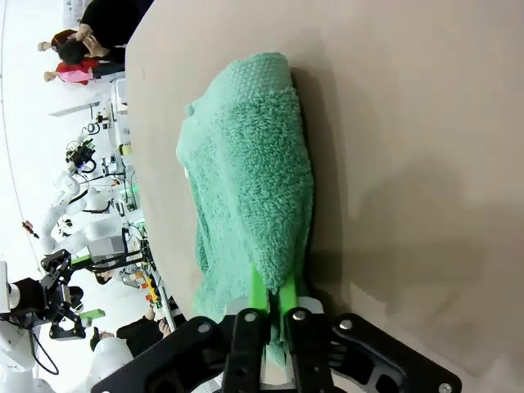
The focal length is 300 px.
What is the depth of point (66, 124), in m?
3.913
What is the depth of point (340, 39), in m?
0.114
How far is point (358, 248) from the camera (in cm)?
13.4
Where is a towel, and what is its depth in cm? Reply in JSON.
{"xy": [250, 187], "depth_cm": 12.5}
